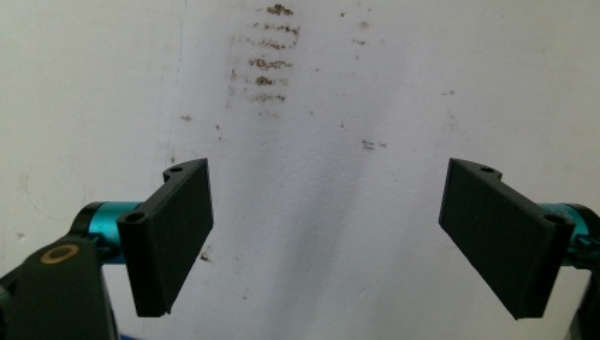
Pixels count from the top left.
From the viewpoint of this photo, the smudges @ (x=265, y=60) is 201mm away.
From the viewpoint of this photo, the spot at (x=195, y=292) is 235mm away.
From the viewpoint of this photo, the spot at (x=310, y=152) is 207mm away.
